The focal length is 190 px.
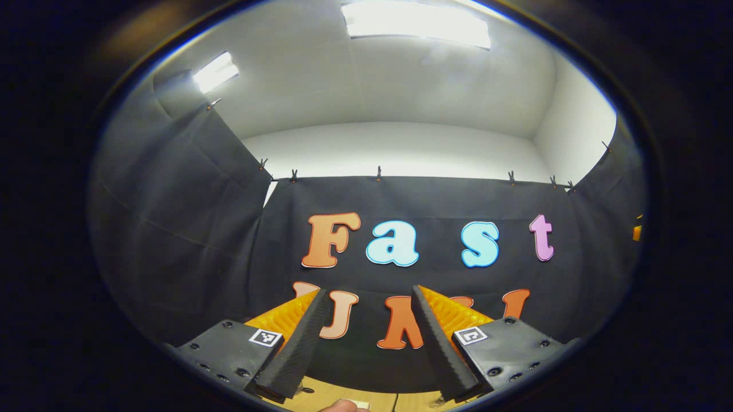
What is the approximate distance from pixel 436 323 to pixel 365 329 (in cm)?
68.2

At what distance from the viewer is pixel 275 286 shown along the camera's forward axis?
0.742 m

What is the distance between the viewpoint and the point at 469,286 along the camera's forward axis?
548mm

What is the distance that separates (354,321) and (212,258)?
667mm

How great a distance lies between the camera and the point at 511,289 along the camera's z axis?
48.0 centimetres

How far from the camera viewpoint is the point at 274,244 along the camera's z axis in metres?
0.841

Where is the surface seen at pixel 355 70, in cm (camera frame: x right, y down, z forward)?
(-8.9, -138.0, 116.0)

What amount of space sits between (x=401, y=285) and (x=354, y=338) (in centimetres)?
32.2

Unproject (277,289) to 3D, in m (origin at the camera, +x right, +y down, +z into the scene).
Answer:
(-0.426, 0.445, 0.734)

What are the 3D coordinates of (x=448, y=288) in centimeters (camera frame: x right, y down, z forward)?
(30.7, 33.5, 57.4)

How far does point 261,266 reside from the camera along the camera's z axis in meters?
0.779

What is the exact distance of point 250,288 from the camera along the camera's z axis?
72.2cm

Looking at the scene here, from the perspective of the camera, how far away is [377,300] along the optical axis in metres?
0.631

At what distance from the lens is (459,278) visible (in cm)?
57.8

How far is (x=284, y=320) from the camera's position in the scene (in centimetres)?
8.0

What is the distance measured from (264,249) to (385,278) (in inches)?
24.43

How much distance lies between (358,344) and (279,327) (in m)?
0.719
